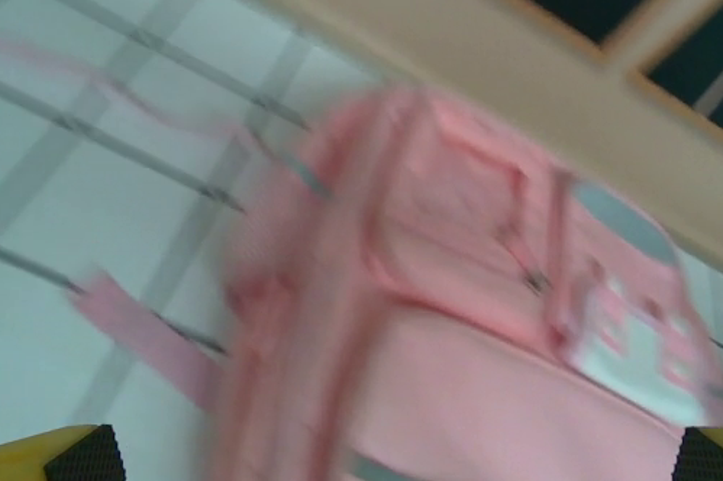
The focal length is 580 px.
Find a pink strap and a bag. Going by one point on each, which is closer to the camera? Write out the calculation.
Pink strap: pixel (105, 302), depth: about 33.0 cm
Bag: pixel (468, 377), depth: about 29.1 cm
Compare the depths: 29.1 < 33.0
Closer to the camera: bag
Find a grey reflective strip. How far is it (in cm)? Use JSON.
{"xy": [374, 474], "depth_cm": 24.5}
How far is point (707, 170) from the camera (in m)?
0.573
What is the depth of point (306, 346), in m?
0.276
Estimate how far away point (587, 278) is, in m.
0.363
